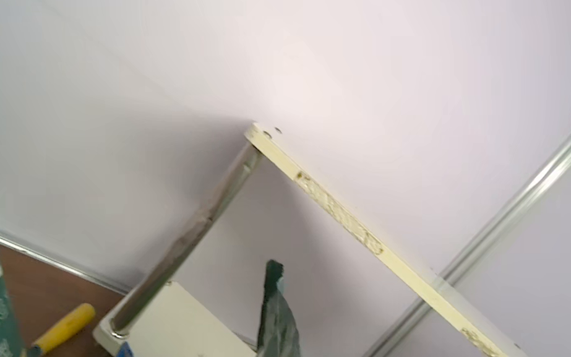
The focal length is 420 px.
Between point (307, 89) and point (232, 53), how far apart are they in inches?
5.06

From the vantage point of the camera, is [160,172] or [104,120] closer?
[104,120]

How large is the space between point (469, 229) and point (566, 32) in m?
0.39

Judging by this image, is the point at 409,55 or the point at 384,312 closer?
the point at 409,55

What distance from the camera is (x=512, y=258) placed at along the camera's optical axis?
880mm

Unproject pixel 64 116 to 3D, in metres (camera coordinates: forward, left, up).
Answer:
(0.522, 0.288, 0.075)

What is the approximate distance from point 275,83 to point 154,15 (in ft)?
0.62

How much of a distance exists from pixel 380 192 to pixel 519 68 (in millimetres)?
322

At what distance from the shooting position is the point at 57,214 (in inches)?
22.73

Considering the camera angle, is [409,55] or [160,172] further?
[409,55]

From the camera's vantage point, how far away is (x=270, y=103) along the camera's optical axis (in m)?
0.61

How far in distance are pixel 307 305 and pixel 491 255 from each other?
40.3 cm

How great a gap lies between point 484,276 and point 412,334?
187mm

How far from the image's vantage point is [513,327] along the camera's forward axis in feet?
2.73

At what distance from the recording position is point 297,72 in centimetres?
60.5

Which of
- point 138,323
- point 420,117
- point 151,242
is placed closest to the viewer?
point 138,323

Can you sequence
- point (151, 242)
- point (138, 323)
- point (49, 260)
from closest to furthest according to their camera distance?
point (138, 323), point (49, 260), point (151, 242)

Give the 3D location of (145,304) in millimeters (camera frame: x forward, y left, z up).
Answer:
(478, 161, -134)

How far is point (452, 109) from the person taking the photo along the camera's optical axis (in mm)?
745

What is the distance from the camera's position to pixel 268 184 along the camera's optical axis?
2.232 ft

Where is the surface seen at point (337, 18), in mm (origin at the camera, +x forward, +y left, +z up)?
(592, -74, 215)

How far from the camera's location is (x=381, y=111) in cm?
69.0

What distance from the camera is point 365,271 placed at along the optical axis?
0.85 meters
